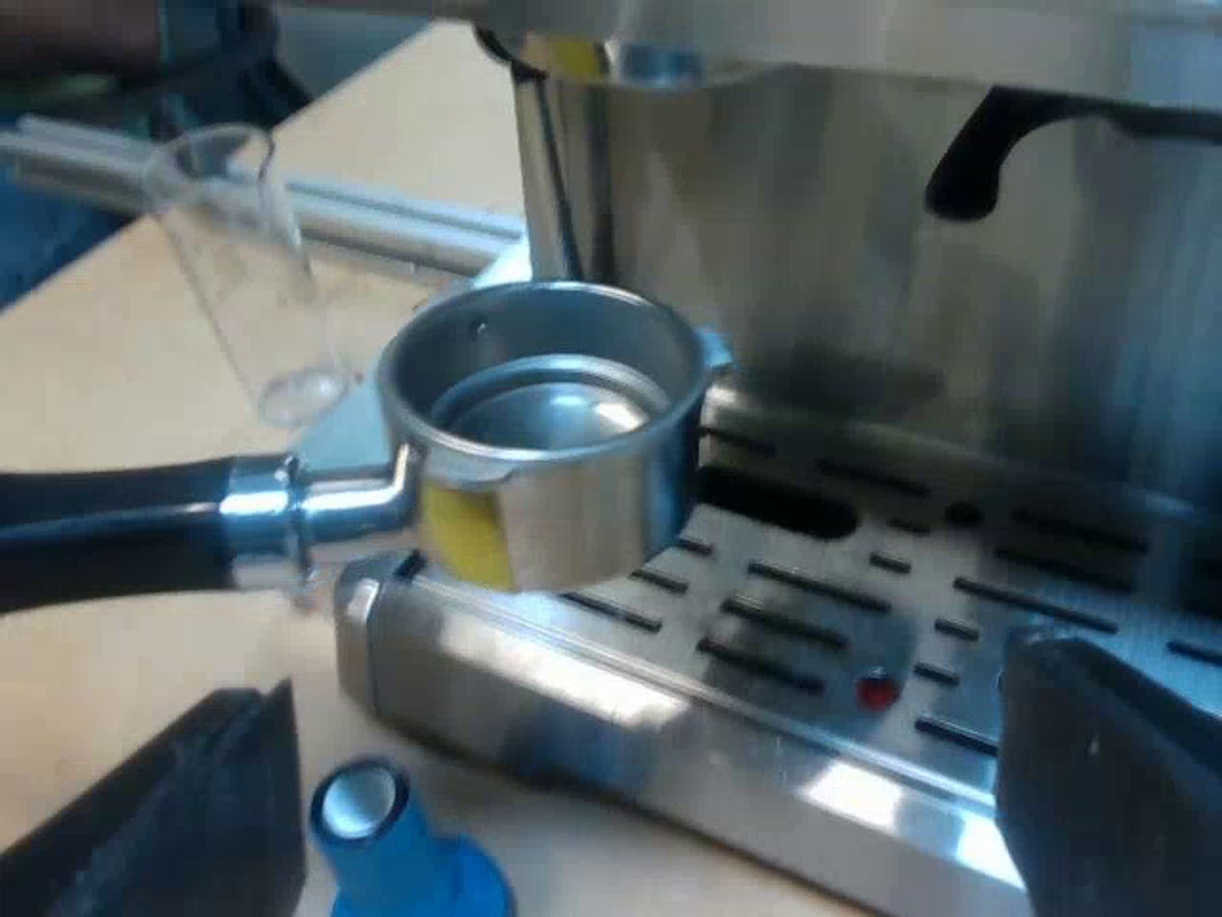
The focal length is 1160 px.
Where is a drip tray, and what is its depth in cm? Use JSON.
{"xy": [783, 688], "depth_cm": 30.0}
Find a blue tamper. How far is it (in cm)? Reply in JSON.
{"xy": [396, 870], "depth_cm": 29.0}
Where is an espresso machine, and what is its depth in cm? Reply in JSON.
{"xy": [961, 316], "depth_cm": 33.7}
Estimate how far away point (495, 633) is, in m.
0.329
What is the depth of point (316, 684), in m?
0.393
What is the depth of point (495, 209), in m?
0.599
